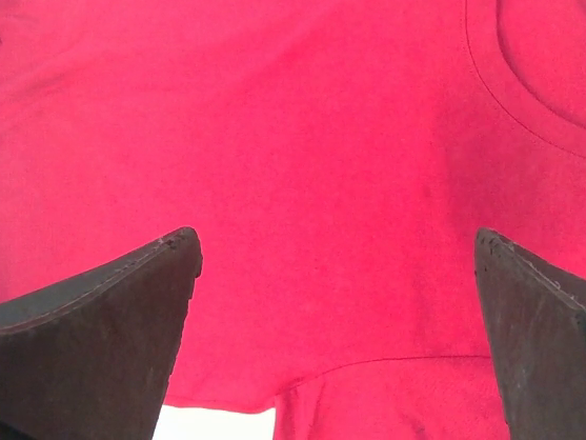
[INFO] side offset from the jaws to the red cloth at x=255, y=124: Left 6.3 cm
